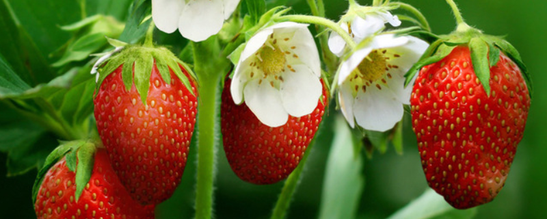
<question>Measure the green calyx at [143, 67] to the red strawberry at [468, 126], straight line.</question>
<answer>3 inches</answer>
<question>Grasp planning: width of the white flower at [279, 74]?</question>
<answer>1 inch</answer>
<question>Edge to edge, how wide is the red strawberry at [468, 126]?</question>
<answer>1 inch</answer>
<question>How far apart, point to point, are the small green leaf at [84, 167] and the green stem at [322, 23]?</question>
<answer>3 inches</answer>
